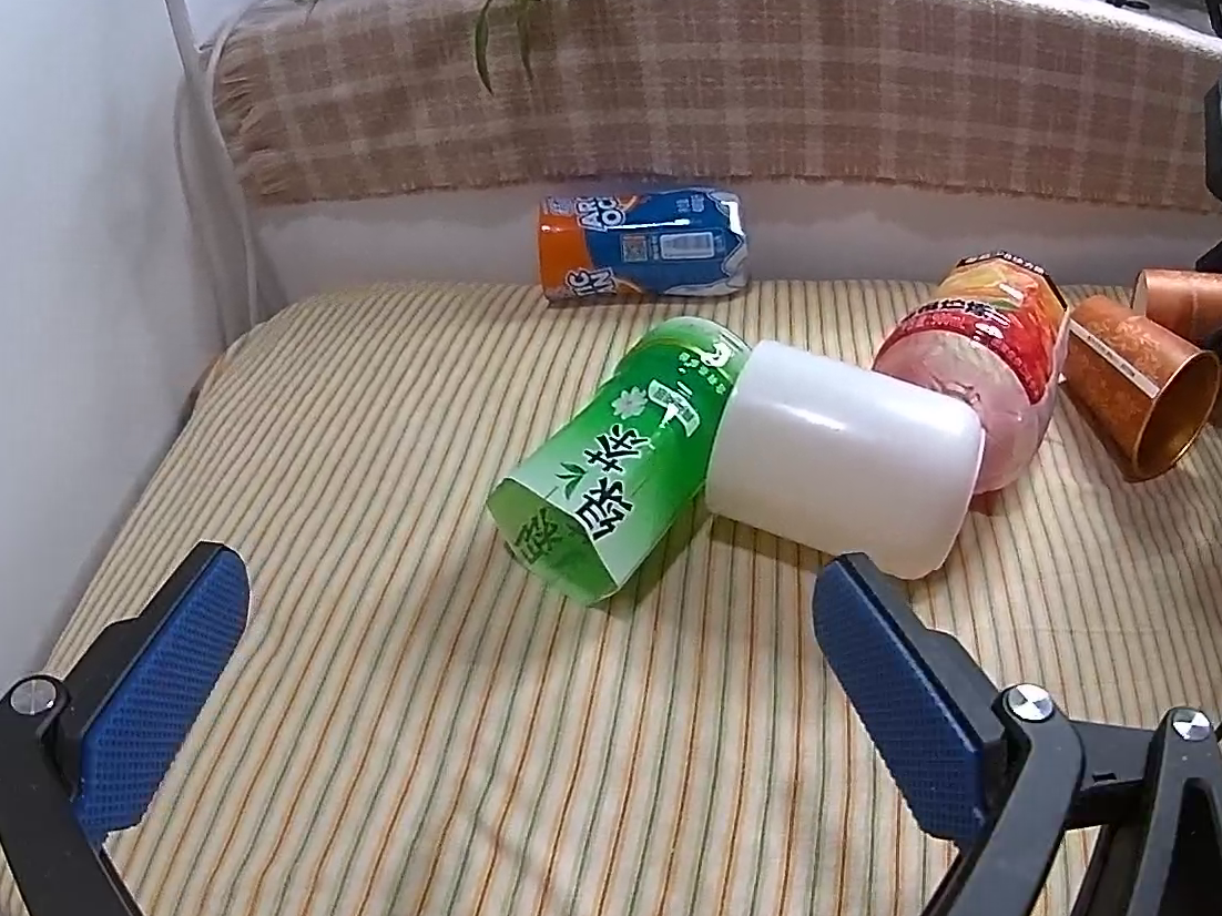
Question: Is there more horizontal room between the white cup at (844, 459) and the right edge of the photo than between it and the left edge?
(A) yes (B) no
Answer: B

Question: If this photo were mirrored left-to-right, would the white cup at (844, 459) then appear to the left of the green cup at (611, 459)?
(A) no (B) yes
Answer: B

